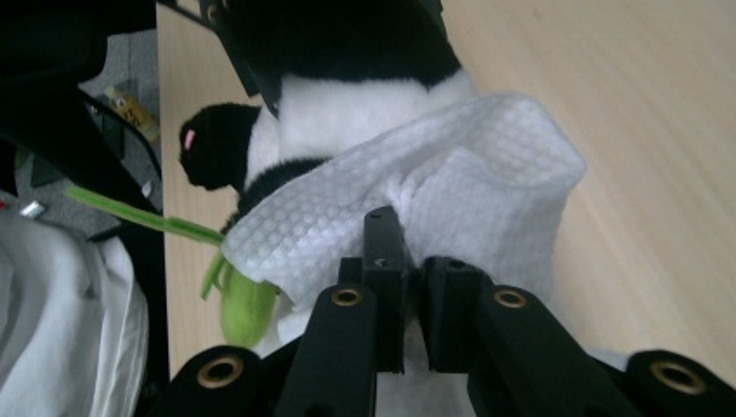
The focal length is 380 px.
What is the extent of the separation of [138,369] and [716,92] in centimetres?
49.1

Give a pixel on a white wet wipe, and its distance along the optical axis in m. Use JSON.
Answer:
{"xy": [408, 209], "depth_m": 0.106}

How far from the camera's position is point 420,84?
133mm

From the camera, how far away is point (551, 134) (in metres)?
0.12

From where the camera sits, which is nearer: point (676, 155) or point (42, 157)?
point (676, 155)

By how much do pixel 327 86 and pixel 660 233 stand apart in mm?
226

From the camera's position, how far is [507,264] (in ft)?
0.32

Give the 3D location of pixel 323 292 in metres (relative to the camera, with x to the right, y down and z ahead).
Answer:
(-0.008, 0.016, 0.074)

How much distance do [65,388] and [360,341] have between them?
0.32 m

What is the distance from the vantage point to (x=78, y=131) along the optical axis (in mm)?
413

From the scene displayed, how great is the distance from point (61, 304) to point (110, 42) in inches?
62.86

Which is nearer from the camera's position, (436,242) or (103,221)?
(436,242)

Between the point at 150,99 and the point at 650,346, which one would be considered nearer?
the point at 650,346

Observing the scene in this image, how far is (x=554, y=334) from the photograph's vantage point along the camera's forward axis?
60mm

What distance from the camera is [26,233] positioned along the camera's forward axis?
34.2 centimetres

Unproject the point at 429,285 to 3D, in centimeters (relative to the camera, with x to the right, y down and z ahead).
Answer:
(1.4, 1.7, 8.7)

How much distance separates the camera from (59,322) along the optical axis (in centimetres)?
29.0

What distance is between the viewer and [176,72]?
1.177ft
